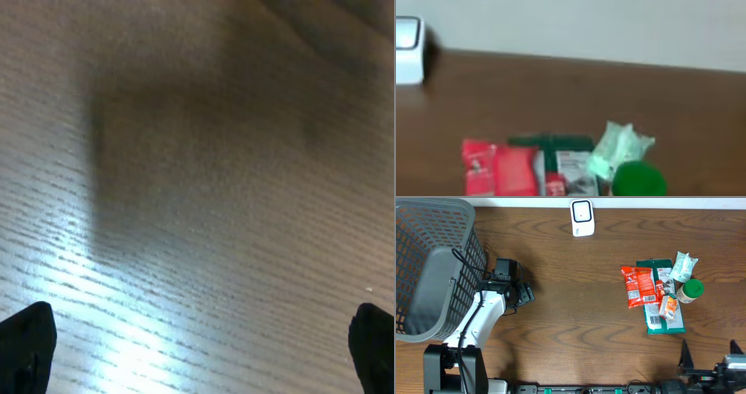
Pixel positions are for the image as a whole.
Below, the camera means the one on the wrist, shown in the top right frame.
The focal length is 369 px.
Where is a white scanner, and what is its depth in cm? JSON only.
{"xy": [396, 50], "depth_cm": 65.8}
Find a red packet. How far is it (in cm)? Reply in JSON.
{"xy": [498, 194], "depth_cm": 48.0}
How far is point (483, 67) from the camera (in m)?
0.761
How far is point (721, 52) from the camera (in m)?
0.826
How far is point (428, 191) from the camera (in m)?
0.514
